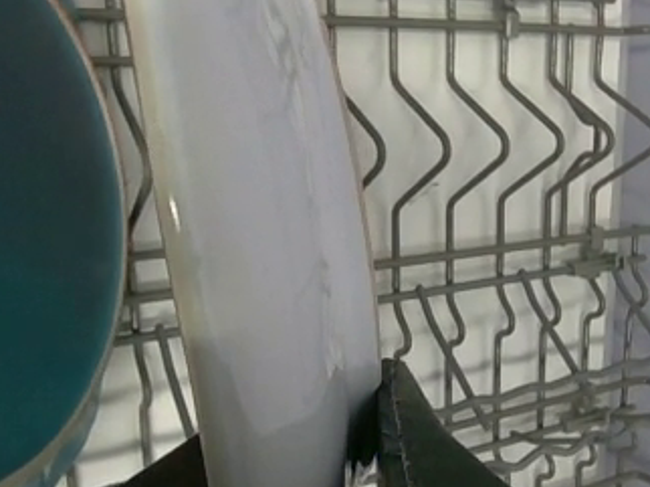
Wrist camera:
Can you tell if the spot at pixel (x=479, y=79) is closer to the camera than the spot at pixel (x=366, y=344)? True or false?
false

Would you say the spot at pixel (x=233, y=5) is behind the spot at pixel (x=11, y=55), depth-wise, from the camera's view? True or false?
false

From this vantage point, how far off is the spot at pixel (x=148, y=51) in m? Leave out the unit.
0.083

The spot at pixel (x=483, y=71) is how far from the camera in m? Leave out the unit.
0.358

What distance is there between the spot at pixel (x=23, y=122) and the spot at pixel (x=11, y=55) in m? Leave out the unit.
0.017

